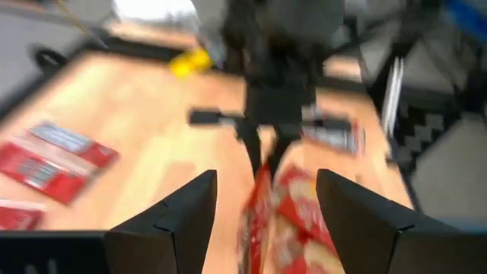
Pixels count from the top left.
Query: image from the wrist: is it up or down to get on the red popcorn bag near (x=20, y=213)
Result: down
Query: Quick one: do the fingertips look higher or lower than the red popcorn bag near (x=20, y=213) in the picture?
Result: higher
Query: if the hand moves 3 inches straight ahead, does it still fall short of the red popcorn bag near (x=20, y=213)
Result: yes
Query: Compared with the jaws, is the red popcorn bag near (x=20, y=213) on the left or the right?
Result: left
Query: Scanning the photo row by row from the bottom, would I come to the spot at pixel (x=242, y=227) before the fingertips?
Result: yes
